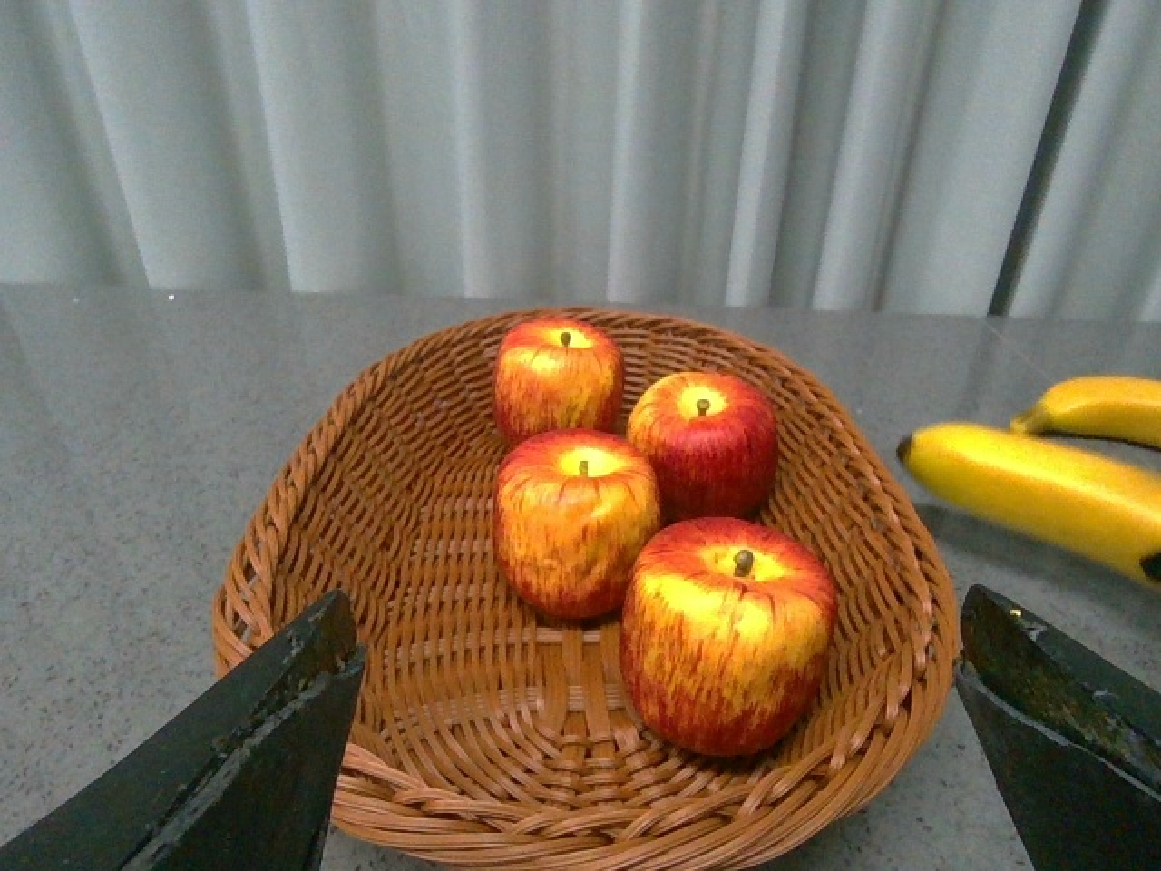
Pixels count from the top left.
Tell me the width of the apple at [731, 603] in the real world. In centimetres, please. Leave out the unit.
6.0
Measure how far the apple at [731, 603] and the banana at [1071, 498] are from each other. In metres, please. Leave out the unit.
0.209
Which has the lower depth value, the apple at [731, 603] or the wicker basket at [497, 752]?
apple
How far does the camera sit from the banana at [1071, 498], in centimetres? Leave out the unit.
31.7
